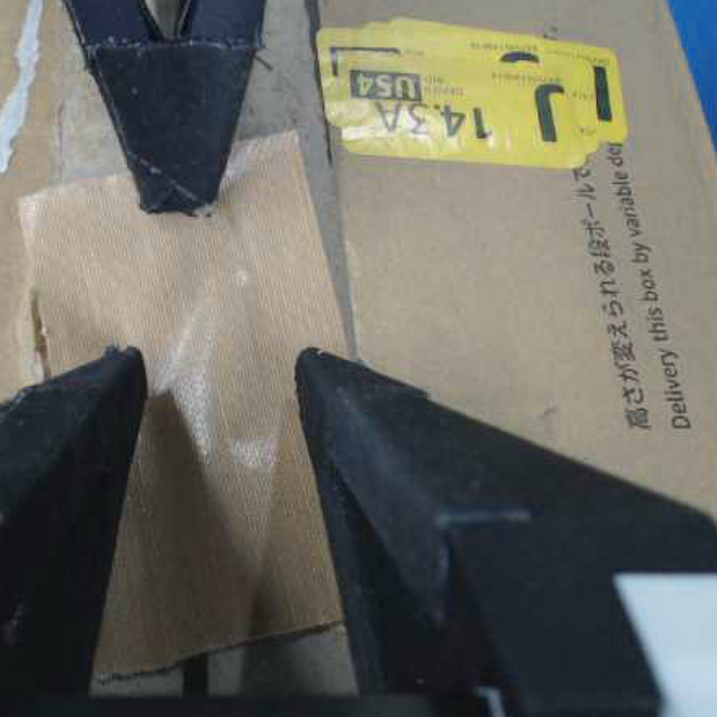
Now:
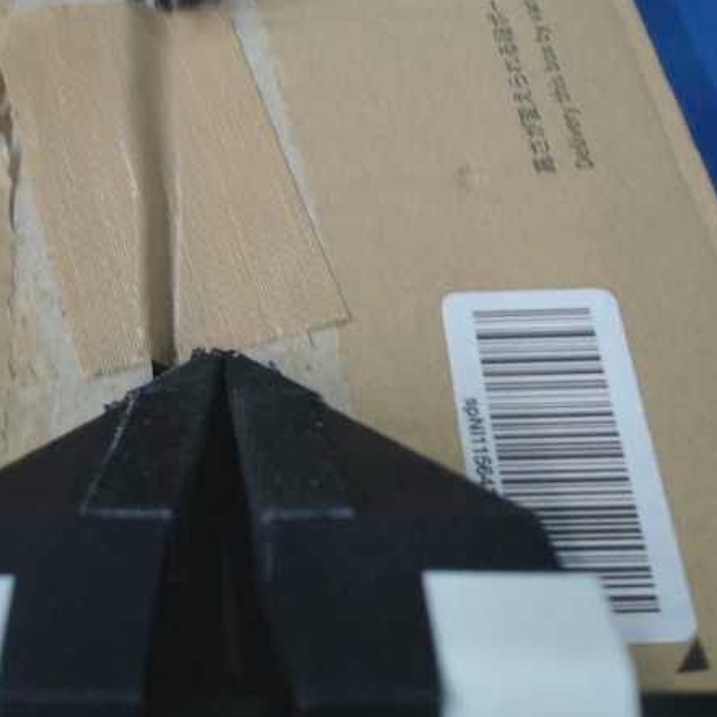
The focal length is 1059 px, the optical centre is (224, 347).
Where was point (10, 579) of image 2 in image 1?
on the gripper
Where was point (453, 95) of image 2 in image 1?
[541, 322]
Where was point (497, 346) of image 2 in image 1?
hidden
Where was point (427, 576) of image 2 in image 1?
on the gripper
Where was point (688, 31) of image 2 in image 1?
out of view
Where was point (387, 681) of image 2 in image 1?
on the gripper
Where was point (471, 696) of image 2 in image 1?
on the gripper
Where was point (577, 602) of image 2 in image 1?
on the gripper
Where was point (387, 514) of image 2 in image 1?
on the gripper
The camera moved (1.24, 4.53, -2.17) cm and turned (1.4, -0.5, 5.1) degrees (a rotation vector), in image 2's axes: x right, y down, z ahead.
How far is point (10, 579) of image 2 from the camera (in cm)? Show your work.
Same point in image 1: it moves with the camera, so can't triangulate
Depth by eye ≈ 8.6 cm
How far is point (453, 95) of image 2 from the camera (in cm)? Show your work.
Same point in image 1: (541, 322)
Lens distortion: small
Without the rotation = (541, 322) rotated by (-1.4, 0.5, -5.1) degrees = (549, 319)
Shift in y = 319 - 95 = 224 px
Pixels from centre = 319 - 347 = -28 px
Depth = (focal length * move down - pixels from centre * move ahead) / shift = (1059 * 4.53 - (-28) * (-2.17)) / 224 = (4797.27 - 60.76) / 224 = 4736.51 / 224 = 21.1 cm
